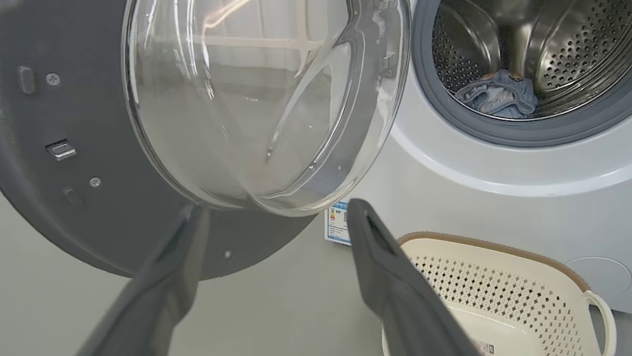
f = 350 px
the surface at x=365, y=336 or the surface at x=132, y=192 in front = surface at x=132, y=192
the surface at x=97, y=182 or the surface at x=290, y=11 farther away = surface at x=290, y=11
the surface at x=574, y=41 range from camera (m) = 0.69
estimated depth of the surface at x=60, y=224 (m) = 0.21
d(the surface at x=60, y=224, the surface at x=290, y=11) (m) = 0.23
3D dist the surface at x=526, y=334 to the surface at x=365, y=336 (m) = 0.25
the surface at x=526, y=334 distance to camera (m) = 0.58
